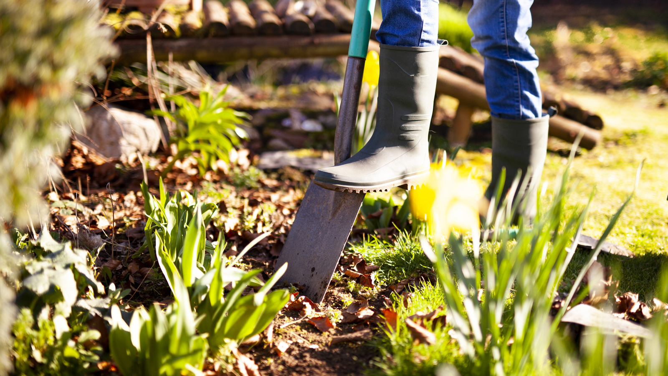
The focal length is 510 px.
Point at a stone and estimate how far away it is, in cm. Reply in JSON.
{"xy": [120, 133], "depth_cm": 177.2}
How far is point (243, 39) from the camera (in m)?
2.007
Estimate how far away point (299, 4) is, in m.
2.188
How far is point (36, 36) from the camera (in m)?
0.647
